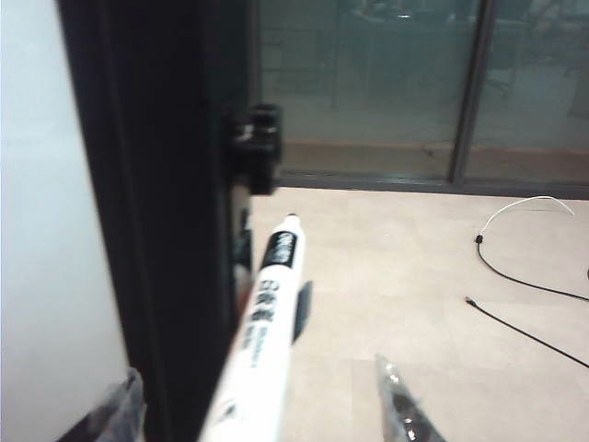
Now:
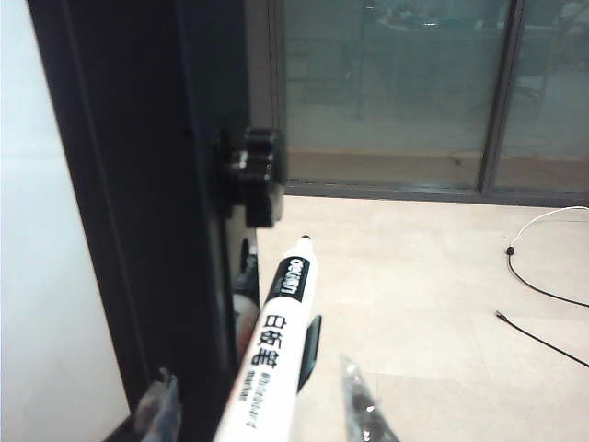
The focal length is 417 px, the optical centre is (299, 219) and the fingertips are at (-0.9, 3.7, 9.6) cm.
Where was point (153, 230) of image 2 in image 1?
[166, 197]
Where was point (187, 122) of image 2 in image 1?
[203, 94]
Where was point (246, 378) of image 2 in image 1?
[246, 332]
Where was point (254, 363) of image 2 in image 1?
[253, 319]
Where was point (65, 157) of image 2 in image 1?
[84, 142]
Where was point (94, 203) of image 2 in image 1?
[111, 180]
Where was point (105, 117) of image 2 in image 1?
[129, 94]
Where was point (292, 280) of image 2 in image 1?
[283, 250]
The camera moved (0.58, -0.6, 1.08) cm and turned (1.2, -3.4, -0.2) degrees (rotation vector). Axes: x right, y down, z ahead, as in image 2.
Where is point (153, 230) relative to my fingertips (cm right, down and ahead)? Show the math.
In image 1: (166, 197)
Lens distortion: small
Corrected for the turn = (166, 197) rotated by (-1.2, 3.4, 0.2) degrees = (193, 206)
Shift in x = 193 - 153 = 40 px
Pixels from centre = 193 - 299 = -106 px
Depth = (focal length · move right - pixels from centre · move ahead) / shift = (417 · 0.58 - (-106) · 1.08) / 40 = (241.86 - (-114.48)) / 40 = 356.34 / 40 = 8.9 cm
Right of the camera = (x - centre x) · depth / focal length = (153 - 299) · 8.9 / 417 = -3.1 cm
Down from the camera = (y - centre y) · depth / focal length = (230 - 219) · 8.9 / 417 = 0.2 cm
From the fingertips = (right, down, depth) - fingertips = (-3.1, 0.2, 8.9) - (-0.9, 3.7, 9.6) = (-2.2, -3.5, -0.7) cm
Would the fingertips close on that exact spot? no
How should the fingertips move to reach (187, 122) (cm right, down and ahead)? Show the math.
In image 1: (203, 94)
Lens distortion: small
Corrected for the turn = (203, 94) rotated by (-1.2, 3.4, 0.2) degrees = (230, 105)
Shift in x = 230 - 187 = 43 px
Pixels from centre = 230 - 299 = -69 px
Depth = (focal length · move right - pixels from centre · move ahead) / shift = (417 · 0.58 - (-69) · 1.08) / 43 = (241.86 - (-74.52)) / 43 = 316.38 / 43 = 7.4 cm
Right of the camera = (x - centre x) · depth / focal length = (187 - 299) · 7.4 / 417 = -2.0 cm
Down from the camera = (y - centre y) · depth / focal length = (122 - 219) · 7.4 / 417 = -1.7 cm
From the fingertips = (right, down, depth) - fingertips = (-2.0, -1.7, 7.4) - (-0.9, 3.7, 9.6) = (-1.1, -5.4, -2.2) cm
Would the fingertips close on that exact spot? no
